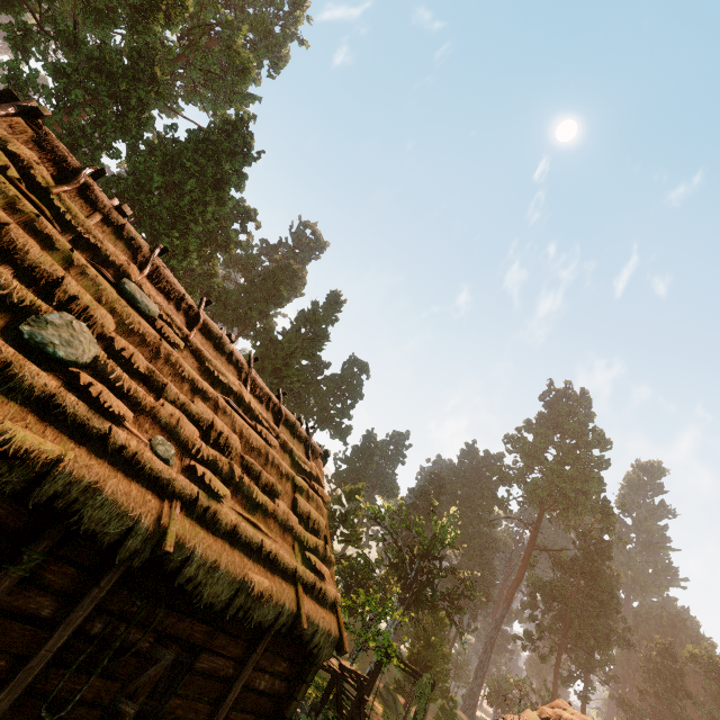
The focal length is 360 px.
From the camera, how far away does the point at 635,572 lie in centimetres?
7469

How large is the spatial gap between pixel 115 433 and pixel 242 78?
48677mm

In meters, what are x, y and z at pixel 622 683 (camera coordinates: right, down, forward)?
(47.38, 58.34, 64.94)

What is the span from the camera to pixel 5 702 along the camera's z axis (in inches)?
183

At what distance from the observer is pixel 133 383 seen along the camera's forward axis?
6.36 m

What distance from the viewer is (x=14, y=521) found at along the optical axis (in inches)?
182

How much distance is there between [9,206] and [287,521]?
327 inches

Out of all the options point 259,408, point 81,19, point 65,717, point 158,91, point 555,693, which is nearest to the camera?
point 65,717

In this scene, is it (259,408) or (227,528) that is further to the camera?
(259,408)

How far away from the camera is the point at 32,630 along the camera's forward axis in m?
4.82

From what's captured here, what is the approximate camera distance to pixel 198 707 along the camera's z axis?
6.80 metres

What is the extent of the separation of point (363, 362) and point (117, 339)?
56.3m

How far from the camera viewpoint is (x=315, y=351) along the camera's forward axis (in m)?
52.7

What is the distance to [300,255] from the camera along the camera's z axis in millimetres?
62219

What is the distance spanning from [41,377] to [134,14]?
37243 millimetres

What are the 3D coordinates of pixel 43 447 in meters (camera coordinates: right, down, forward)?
(-3.92, 1.08, 4.46)

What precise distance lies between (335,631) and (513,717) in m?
16.6

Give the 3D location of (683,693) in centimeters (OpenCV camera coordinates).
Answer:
(4211, 4343, 4688)

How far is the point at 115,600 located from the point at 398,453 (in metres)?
67.4

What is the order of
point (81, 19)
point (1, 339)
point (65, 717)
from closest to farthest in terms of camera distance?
point (1, 339), point (65, 717), point (81, 19)

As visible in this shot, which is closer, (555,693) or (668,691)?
(555,693)

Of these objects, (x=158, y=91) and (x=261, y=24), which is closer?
(x=158, y=91)

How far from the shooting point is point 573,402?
65.8 metres
